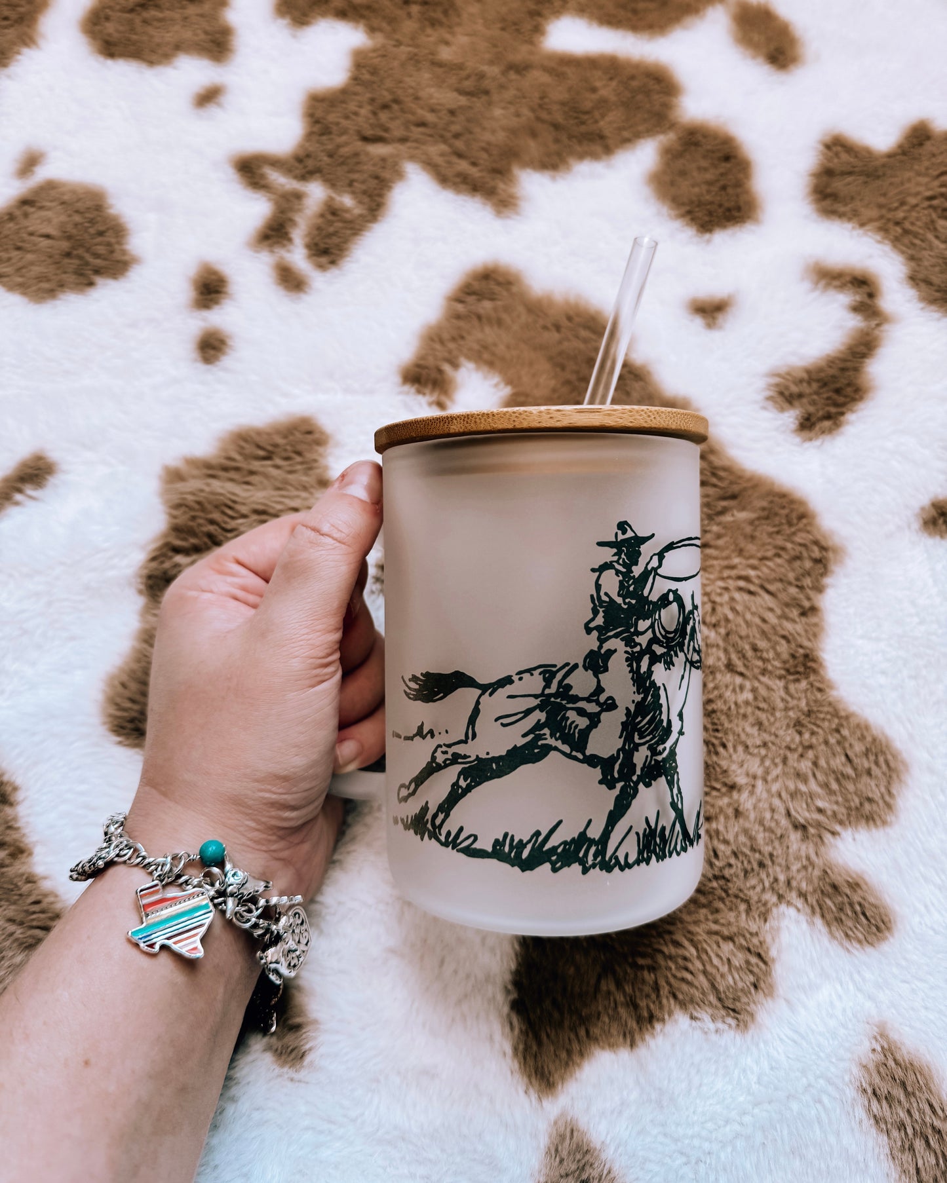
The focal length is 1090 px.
Where along the depth axis is the serape striped charm seen at (172, 920), counting from the camera? Reply in plain English. -> Maybe 11.6 inches.
For the filigree silver charm seen at (288, 945) and the frosted glass mug seen at (546, 666), which is farther from the camera? Reply in plain English. -> The filigree silver charm is more distant.
Which object, the wooden lid seen at (546, 424) or the spot at pixel (163, 955), has more distance to the camera? Reply in plain English. -> It would be the spot at pixel (163, 955).
Given the silver chain bracelet seen at (201, 902) and the spot at pixel (870, 872), return the one farther from the camera. Reply in plain English. -> The spot at pixel (870, 872) is further.
